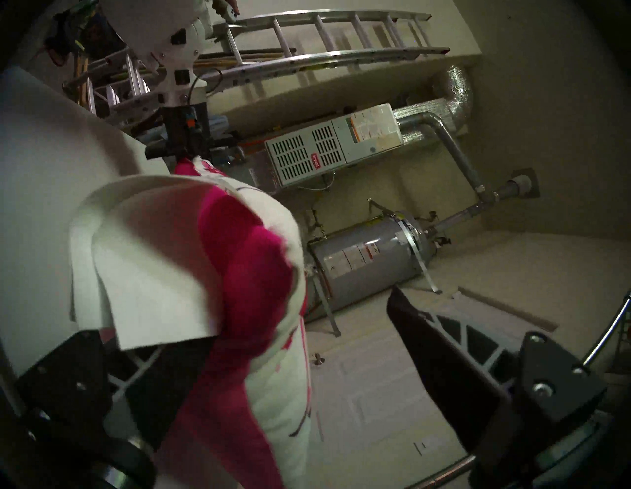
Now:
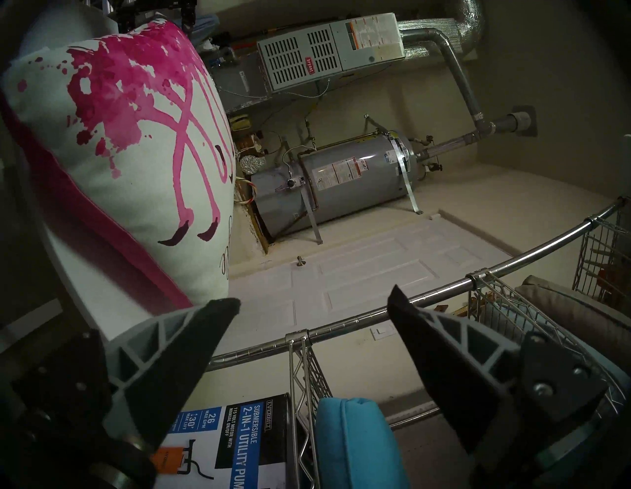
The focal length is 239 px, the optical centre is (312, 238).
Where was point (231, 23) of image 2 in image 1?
[239, 123]
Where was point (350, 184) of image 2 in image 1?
[363, 269]
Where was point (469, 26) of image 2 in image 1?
[459, 102]
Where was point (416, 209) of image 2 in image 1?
[435, 289]
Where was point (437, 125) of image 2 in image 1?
[438, 200]
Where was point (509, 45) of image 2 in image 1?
[500, 112]
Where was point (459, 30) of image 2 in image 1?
[450, 109]
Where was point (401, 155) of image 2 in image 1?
[410, 235]
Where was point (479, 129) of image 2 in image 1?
[482, 200]
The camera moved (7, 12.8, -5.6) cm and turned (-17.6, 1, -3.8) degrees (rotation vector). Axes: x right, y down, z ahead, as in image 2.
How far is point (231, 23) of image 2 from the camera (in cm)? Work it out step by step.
Same point in image 1: (239, 123)
Lens distortion: too large to triangulate
Estimated depth ≈ 151.4 cm
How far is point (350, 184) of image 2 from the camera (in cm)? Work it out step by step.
Same point in image 1: (363, 269)
Lens distortion: small
Without the rotation = (363, 269) rotated by (17.6, -1, 3.8) degrees = (359, 198)
Disparity in y = 198 - 184 = 14 px
Pixels from centre = 198 - 238 = -40 px
Depth = (focal length · move down - pixels from centre · move ahead) / disparity = (239 · 12.8 - (-40) · (-5.6)) / 14 = (3059.2 - 224) / 14 = 2835.2 / 14 = 202.5 cm
